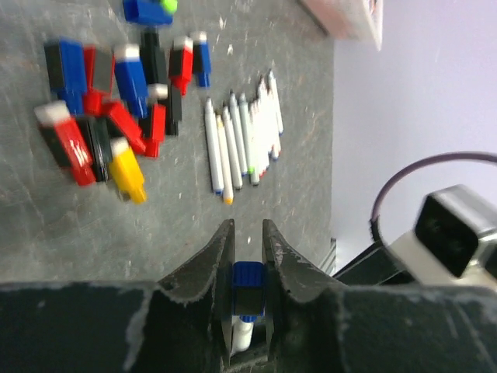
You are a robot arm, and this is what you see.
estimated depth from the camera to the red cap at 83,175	15 centimeters
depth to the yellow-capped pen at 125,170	17 centimeters
